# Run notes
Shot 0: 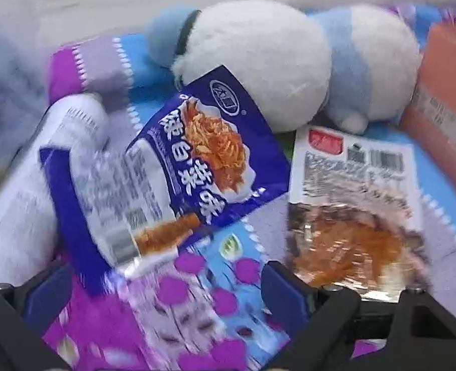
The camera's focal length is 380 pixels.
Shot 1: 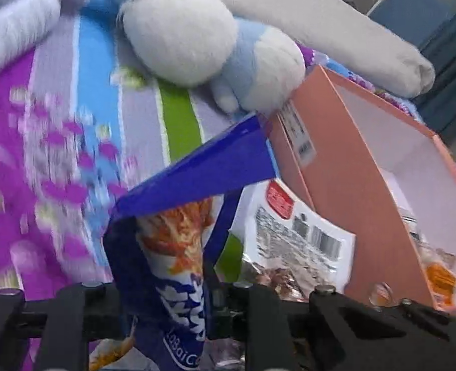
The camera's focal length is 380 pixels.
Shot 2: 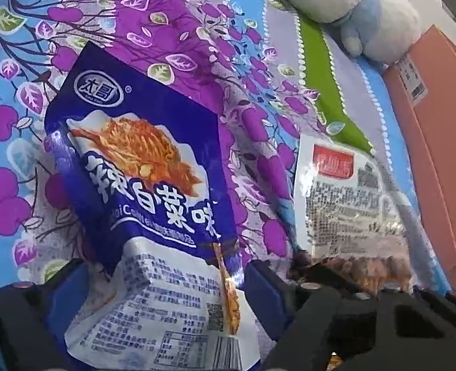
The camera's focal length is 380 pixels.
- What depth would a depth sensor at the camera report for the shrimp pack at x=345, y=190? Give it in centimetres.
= 27.2
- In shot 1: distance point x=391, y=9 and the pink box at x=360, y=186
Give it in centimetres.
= 189.4
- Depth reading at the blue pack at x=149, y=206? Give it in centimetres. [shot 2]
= 15.4
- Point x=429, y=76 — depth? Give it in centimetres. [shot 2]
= 40.1
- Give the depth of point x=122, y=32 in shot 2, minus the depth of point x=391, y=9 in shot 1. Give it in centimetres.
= -153.6
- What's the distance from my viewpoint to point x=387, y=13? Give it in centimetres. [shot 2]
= 42.6
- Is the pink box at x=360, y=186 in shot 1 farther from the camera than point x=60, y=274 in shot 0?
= Yep.
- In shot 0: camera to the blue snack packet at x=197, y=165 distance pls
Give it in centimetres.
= 27.2
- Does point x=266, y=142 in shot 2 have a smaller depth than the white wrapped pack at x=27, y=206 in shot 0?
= Nope.
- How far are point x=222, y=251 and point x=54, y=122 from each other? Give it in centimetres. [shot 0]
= 15.6
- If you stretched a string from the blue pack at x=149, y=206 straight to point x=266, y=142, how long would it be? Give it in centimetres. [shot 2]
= 11.1
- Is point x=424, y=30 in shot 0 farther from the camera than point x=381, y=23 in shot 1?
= Nope.
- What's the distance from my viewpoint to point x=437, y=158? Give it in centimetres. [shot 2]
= 35.7
